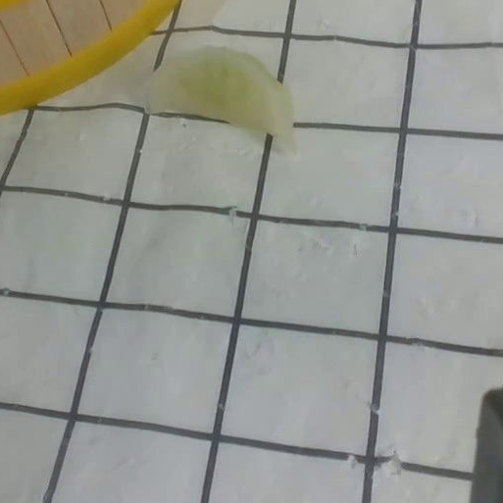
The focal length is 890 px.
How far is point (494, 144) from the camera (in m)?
0.33
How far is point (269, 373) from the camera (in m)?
0.30
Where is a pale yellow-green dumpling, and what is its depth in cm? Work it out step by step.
Position in the image: (214, 82)
Edges: (156, 71), (292, 109)
Apparent size = √((292 - 156)² + (109 - 71)²) = 141 px
Real size ≈ 5.5 cm
Depth = focal length × real size / apparent size = 890 × 5.5 / 141 = 34.7 cm
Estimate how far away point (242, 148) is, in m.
0.34
